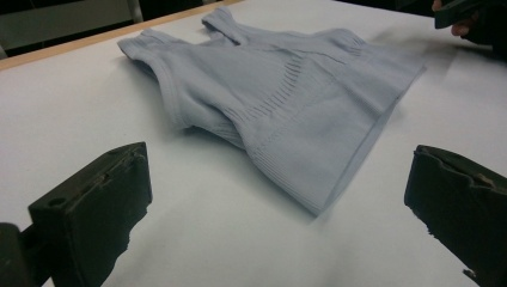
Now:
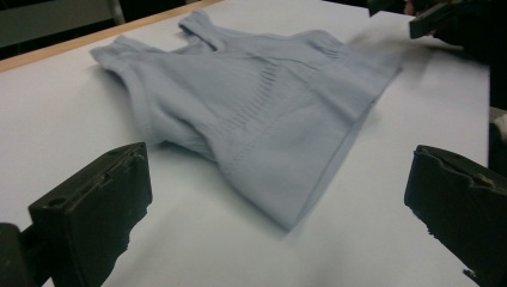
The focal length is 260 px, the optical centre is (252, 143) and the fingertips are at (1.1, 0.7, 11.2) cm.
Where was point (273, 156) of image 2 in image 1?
[300, 143]
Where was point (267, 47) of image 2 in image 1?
[290, 42]
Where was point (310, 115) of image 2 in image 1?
[336, 106]
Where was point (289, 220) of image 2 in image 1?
[317, 205]
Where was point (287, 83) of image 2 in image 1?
[313, 75]
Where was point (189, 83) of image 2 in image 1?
[216, 71]
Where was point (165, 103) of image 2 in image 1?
[193, 89]
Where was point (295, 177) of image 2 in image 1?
[322, 165]
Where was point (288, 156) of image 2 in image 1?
[315, 144]
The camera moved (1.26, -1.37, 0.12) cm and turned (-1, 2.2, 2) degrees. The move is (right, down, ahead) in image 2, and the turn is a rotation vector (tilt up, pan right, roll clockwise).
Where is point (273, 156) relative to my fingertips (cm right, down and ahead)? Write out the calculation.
Same point in image 1: (300, 143)
Lens distortion: small
Corrected for the turn = (300, 143) rotated by (1, -2.2, -2) degrees = (290, 137)
Parallax in y = 137 - 156 = -19 px
Pixels from centre = 137 - 143 = -6 px
Depth = (focal length * move down - pixels from centre * move ahead) / parallax = (260 * (-1.37) - (-6) * 0.12) / (-19) = (-356.2 - (-0.72)) / (-19) = -355.48 / (-19) = 18.7 cm
Right of the camera = (x - centre x) * depth / focal length = (273 - 252) * 18.7 / 260 = 1.5 cm
Down from the camera = (y - centre y) * depth / focal length = (156 - 143) * 18.7 / 260 = 0.9 cm
Offset = (right, down, depth) - fingertips = (1.5, 0.9, 18.7) - (1.1, 0.7, 11.2) = (0.4, 0.2, 7.5) cm
If I closed now, would that point be between the fingertips? no
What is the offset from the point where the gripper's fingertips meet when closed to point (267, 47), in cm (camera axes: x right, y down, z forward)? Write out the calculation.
Same point in image 1: (290, 42)
Lens distortion: small, but the shift is too small to rely on once the turn is undone
Depth: about 34.0 cm
Right of the camera = (x - centre x) * depth / focal length = (267 - 252) * 34.0 / 260 = 2.0 cm
Down from the camera = (y - centre y) * depth / focal length = (47 - 143) * 34.0 / 260 = -12.6 cm
Offset = (right, down, depth) - fingertips = (2.0, -12.6, 34.0) - (1.1, 0.7, 11.2) = (0.9, -13.3, 22.8) cm
If I closed now, would that point be between the fingertips? no
